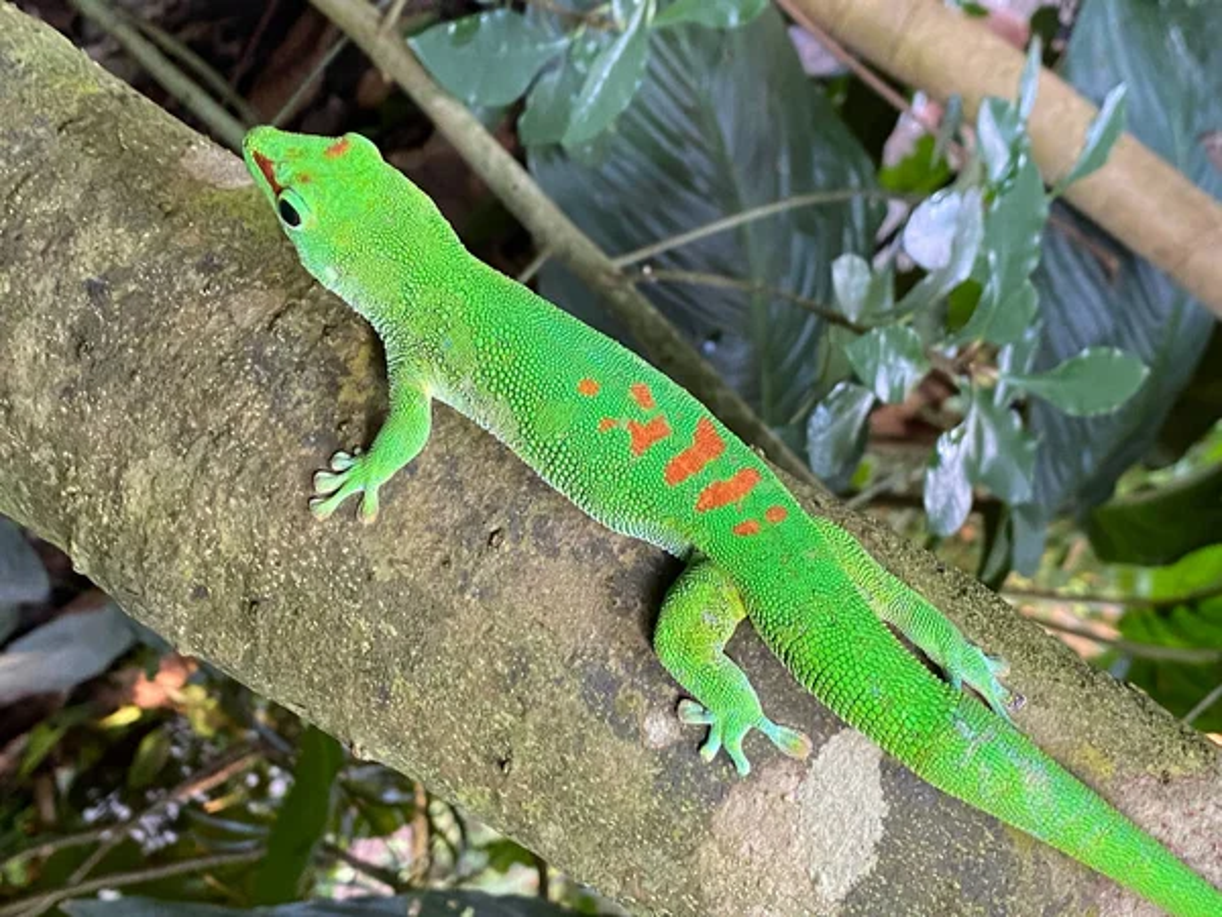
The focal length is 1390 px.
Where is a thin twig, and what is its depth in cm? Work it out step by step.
Pixel: (748, 219)
Endpoints: (612, 259), (905, 196)
Apparent span = sqrt((905 - 612)^2 + (259 - 196)^2) = 300 px
Real span ≈ 6.6 cm
Depth = focal length * real span / apparent span = 1390 * 6.6 / 300 = 30.6 cm
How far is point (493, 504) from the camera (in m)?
0.201
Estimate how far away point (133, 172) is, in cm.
20.2
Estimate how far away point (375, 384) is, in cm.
20.9
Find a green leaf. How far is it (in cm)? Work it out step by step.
Pixel: (298, 820)
Endpoints: (269, 903), (326, 734)
Apparent span = sqrt((326 - 269)^2 + (903 - 734)^2) = 178 px
Real span ≈ 4.1 cm
Depth = focal length * real span / apparent span = 1390 * 4.1 / 178 = 32.0 cm
